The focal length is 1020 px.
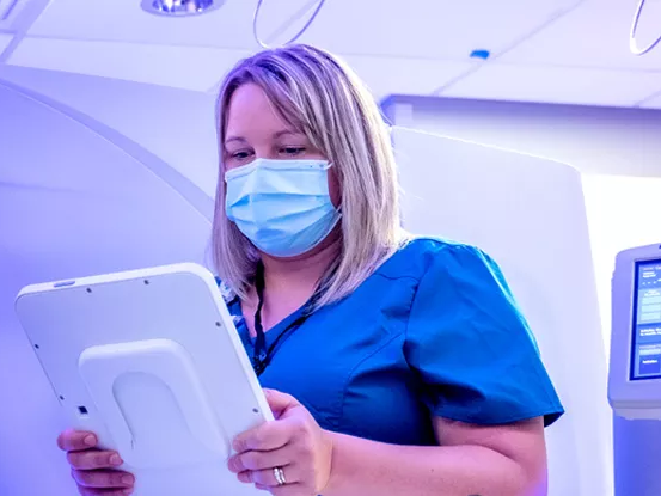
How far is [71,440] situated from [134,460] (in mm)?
77

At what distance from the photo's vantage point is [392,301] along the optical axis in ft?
4.38

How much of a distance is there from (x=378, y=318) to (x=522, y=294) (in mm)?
1024

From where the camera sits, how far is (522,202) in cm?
235

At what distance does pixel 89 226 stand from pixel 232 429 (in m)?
0.80

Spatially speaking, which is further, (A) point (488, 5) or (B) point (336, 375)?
(A) point (488, 5)

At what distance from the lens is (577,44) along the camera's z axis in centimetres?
365

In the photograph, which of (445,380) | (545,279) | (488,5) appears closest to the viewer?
(445,380)

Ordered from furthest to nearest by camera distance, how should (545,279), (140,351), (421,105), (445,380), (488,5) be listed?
(421,105), (488,5), (545,279), (445,380), (140,351)

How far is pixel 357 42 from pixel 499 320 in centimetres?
234

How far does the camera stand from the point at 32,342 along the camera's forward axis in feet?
3.76

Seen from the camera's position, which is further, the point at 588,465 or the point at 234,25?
the point at 234,25

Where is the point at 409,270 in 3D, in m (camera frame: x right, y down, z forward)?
(0.10, 0.03, 1.36)

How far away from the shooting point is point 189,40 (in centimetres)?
343

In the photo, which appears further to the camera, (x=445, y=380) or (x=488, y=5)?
(x=488, y=5)

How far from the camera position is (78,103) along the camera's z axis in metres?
1.84

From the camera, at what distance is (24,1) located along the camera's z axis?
3.01 metres

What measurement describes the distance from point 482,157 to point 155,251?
820 mm

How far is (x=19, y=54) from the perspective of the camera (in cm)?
343

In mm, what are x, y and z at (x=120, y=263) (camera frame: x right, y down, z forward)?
(-371, 27, 1799)

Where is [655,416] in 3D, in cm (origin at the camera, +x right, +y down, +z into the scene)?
(51, 26, 161)

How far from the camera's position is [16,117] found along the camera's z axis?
1.78m

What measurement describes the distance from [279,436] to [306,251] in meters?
0.49
